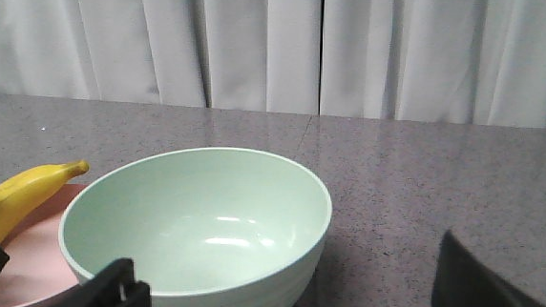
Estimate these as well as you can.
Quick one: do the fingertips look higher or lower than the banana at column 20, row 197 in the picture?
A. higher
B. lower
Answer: B. lower
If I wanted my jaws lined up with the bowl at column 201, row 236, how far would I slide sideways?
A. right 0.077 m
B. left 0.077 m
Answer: B. left 0.077 m
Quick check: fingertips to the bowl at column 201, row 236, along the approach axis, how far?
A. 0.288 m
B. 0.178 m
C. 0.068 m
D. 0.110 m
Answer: A. 0.288 m
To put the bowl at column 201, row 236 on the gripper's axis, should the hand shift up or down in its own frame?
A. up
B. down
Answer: B. down
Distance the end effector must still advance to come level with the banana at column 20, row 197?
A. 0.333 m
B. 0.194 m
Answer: A. 0.333 m
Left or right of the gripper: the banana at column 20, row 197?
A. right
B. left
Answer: B. left
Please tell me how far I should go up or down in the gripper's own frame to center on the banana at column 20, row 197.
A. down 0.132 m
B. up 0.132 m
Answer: A. down 0.132 m
